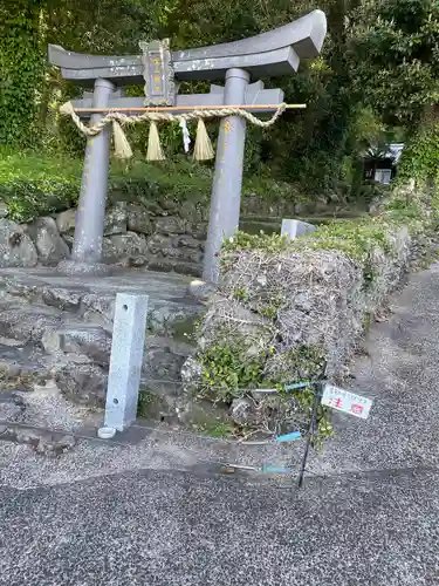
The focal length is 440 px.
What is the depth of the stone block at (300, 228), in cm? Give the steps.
Edge pixels: (280, 226), (315, 230)
Real size ≈ 36.3 cm
Size in pixels = √((315 - 280)² + (230 - 226)²) = 35 px
Distance from the camera = focal length × real size / size in pixels = 440 × 36.3 / 35 = 456.3 cm
